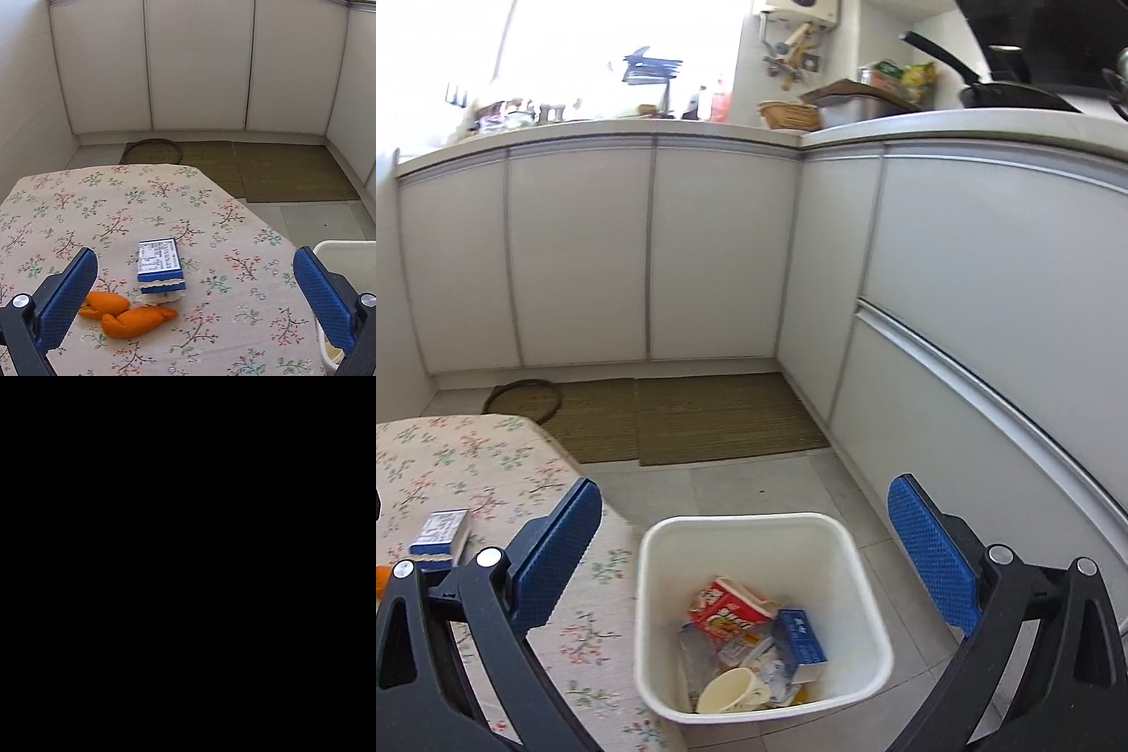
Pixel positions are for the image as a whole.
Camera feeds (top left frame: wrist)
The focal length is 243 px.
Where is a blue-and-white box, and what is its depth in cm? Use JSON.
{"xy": [159, 261], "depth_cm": 31.0}
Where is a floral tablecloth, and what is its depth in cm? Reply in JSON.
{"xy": [126, 210], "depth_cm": 41.7}
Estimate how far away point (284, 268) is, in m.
0.333
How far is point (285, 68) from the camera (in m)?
0.844
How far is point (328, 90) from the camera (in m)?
0.886
